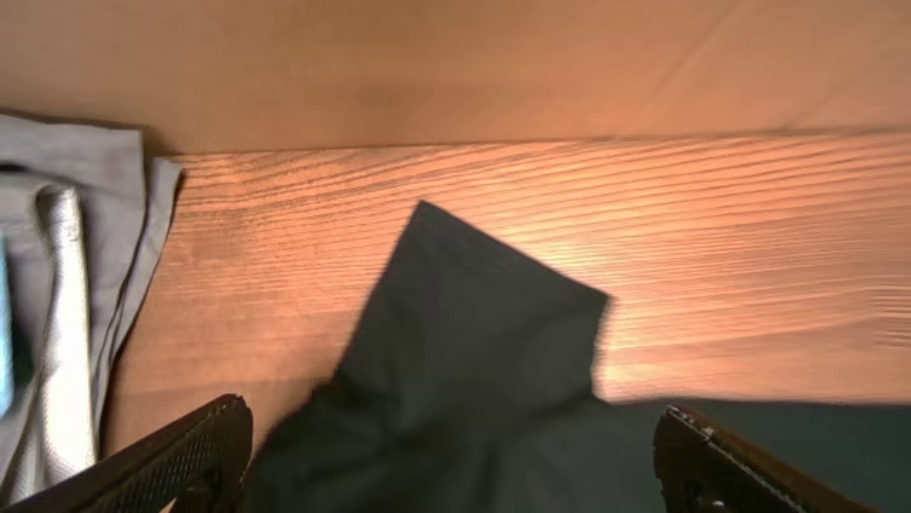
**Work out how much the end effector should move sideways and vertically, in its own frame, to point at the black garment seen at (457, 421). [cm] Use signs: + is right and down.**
(0.1, 15.5)

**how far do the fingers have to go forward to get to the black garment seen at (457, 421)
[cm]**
15.3

